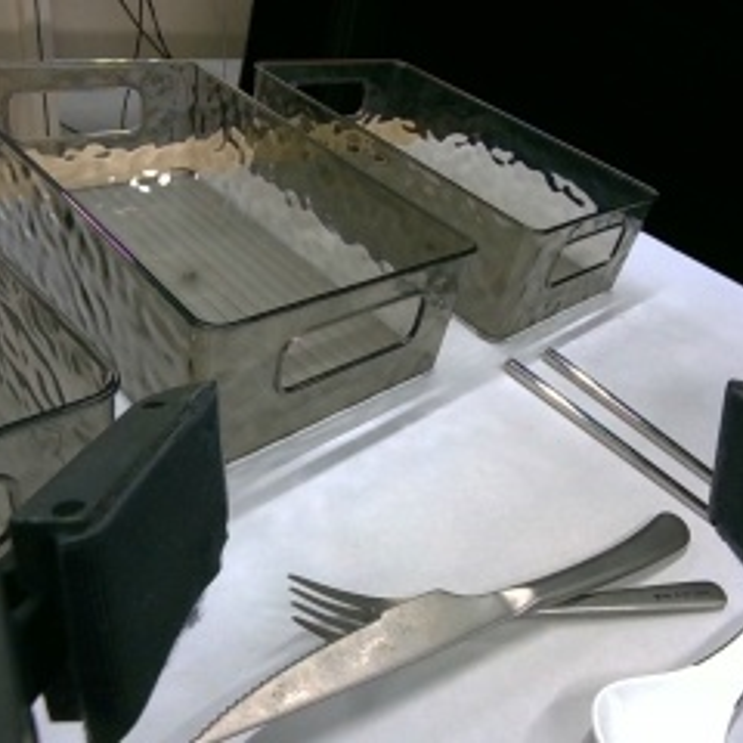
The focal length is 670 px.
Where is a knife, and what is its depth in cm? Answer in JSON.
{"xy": [444, 617], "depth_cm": 23.3}
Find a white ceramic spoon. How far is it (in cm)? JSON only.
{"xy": [667, 707], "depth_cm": 23.5}
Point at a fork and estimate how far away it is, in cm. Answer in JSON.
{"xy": [338, 611], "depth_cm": 24.1}
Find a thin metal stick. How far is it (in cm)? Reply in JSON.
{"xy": [561, 363], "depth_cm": 40.4}
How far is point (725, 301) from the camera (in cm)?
53.4
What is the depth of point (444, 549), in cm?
27.5
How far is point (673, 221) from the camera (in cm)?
75.8
